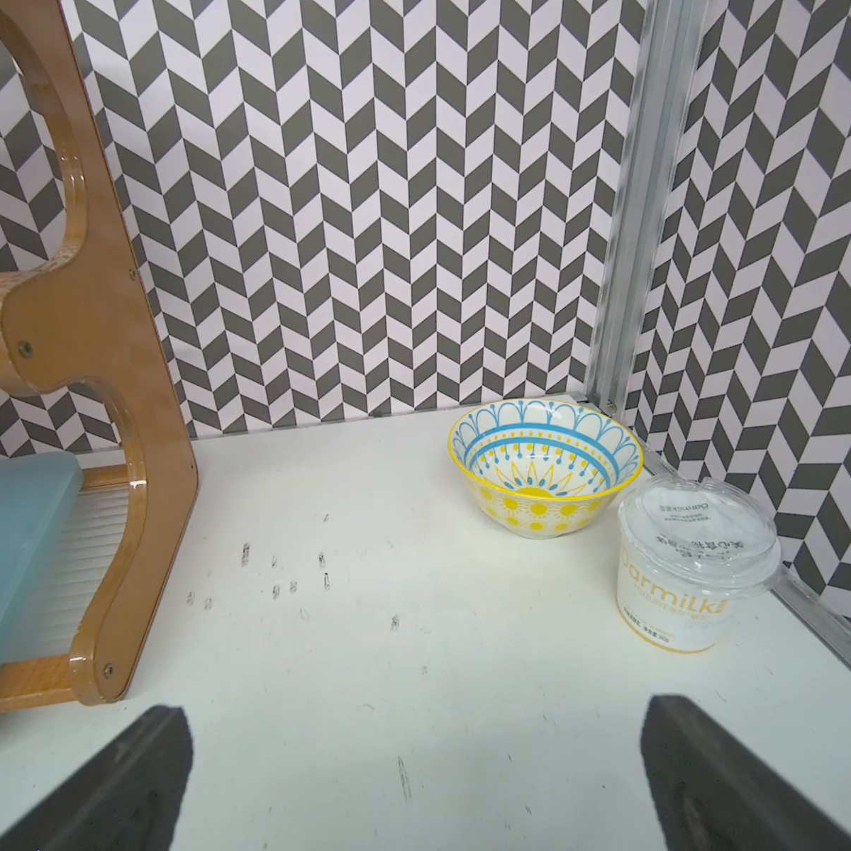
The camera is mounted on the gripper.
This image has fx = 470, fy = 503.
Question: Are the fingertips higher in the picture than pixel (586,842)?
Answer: Yep.

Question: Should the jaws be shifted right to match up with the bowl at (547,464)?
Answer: yep

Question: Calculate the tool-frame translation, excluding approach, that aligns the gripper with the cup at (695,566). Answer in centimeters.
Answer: The sideways and vertical offset from the gripper's axis to the cup at (695,566) is 14.2 cm to the right and 6.1 cm down.

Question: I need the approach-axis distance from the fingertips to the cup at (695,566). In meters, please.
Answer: The cup at (695,566): 0.115 m.

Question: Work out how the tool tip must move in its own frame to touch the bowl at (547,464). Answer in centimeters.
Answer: You'd move 12.2 cm to the right, 8.9 cm down and 25.7 cm forward.

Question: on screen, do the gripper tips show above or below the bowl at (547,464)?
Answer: In the camera image, the gripper tips are below the bowl at (547,464).

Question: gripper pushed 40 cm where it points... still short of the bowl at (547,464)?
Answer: nope

